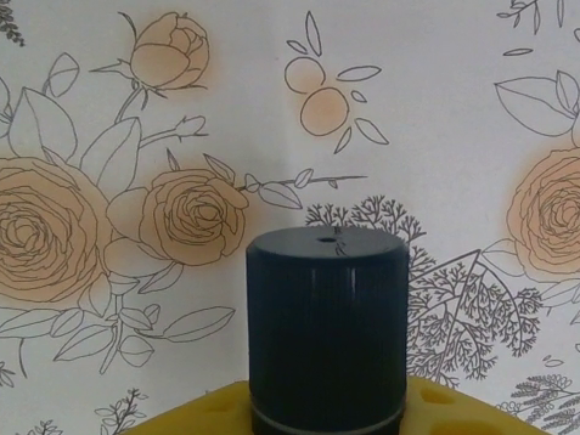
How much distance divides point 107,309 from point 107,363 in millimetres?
17

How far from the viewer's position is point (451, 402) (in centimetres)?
7.7

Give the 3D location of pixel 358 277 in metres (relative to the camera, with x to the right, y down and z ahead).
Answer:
(0.009, 0.008, 0.062)

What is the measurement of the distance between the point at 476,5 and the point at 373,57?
0.029 meters

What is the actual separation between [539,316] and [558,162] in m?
0.048

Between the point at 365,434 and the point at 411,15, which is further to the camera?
the point at 411,15

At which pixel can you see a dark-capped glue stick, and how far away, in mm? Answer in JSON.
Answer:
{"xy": [327, 316], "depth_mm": 62}

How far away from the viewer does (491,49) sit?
0.390 ft

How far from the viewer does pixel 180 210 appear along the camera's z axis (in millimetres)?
124

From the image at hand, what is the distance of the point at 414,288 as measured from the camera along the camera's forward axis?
0.135 metres

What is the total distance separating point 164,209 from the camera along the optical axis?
4.85 inches

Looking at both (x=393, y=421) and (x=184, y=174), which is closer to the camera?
(x=393, y=421)

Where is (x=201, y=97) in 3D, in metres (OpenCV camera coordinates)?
(-0.021, -0.029, 0.117)

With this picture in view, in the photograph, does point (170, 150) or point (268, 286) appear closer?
point (268, 286)

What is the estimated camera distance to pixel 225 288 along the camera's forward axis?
0.130m

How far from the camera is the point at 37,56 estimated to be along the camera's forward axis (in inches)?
4.41

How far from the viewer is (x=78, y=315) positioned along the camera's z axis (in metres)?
0.129

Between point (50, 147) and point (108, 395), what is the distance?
0.070 meters
